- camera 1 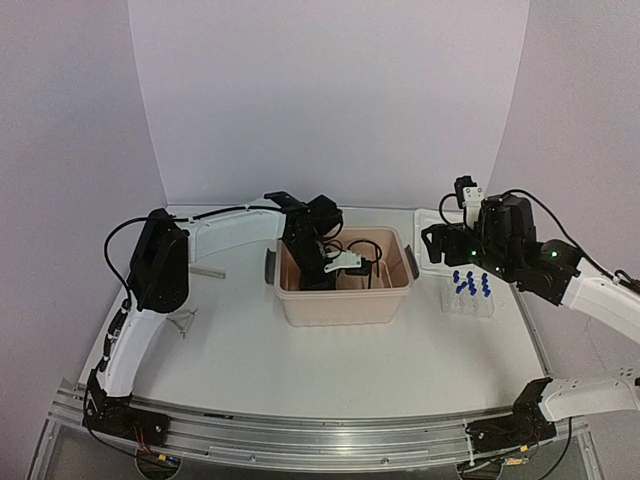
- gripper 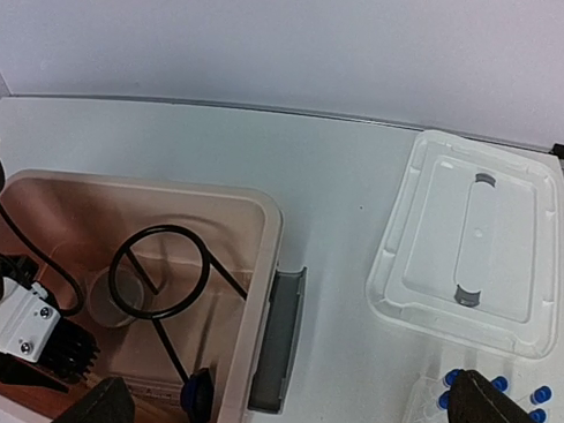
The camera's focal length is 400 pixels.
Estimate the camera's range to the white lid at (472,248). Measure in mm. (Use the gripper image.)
420 millimetres
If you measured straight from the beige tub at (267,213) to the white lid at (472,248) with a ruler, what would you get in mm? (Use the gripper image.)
267 millimetres
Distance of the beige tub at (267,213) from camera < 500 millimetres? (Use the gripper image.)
yes
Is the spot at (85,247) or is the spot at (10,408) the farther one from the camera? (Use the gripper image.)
the spot at (85,247)
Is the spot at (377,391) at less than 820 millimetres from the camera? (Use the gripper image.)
yes
